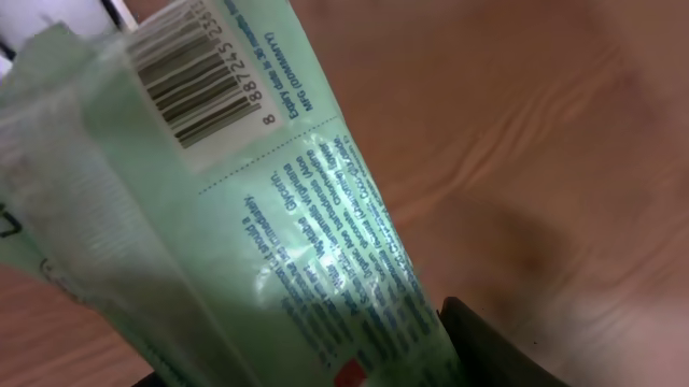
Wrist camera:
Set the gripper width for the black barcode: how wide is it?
1.4 centimeters
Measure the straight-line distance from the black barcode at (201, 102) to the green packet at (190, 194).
1.6 centimeters
